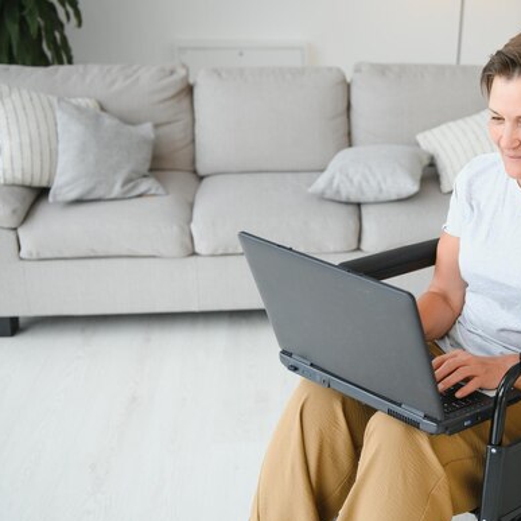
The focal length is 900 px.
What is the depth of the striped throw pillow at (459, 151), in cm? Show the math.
Endpoints: (419, 146), (489, 112)
Physical size ≈ 24.3 cm
Size in the image = √((489 - 419)² + (146 - 112)²) = 78 px
Depth = focal length × physical size / size in the image = 900 × 24.3 / 78 = 280.4 cm
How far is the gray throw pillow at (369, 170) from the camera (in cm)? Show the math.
Endpoints: (308, 187), (420, 187)
Physical size ≈ 33.5 cm
Size in the image = 420 - 308 = 112 px
Depth = focal length × physical size / size in the image = 900 × 33.5 / 112 = 269.2 cm
